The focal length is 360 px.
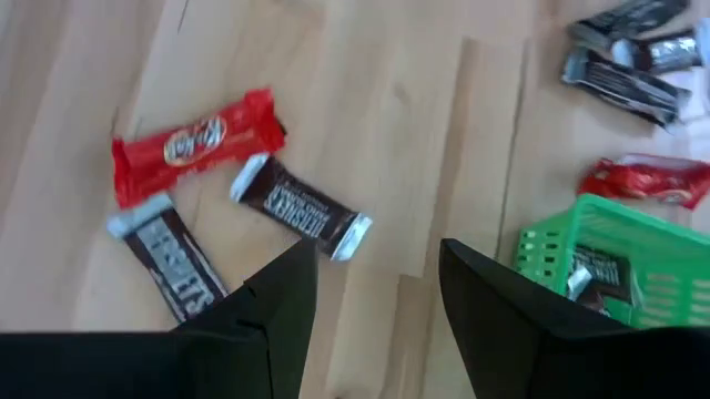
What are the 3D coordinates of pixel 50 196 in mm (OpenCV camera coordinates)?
(-157, 0, 185)

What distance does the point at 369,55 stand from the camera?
0.22 metres

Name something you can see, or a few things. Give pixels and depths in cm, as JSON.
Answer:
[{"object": "dark bar", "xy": [301, 208], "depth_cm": 19.6}, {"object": "red bar", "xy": [196, 142], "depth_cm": 18.5}]

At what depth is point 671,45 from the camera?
9.69 inches

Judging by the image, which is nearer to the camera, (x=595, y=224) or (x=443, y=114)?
(x=595, y=224)

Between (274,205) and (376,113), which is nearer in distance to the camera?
(274,205)

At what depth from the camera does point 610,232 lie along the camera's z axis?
0.19 meters

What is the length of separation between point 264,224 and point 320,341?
0.07 meters

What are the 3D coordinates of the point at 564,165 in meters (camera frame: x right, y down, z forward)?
(0.136, -0.020, 0.234)

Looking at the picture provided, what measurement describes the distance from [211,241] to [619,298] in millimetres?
240

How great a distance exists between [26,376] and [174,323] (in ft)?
0.57

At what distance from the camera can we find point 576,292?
20.1cm

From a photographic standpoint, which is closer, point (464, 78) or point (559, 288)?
point (559, 288)

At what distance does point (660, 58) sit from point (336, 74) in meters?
0.22

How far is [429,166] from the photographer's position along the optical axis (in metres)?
0.22

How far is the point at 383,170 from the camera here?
214 mm

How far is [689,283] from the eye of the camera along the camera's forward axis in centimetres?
20.6

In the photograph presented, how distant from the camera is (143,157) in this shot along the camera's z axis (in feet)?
0.59
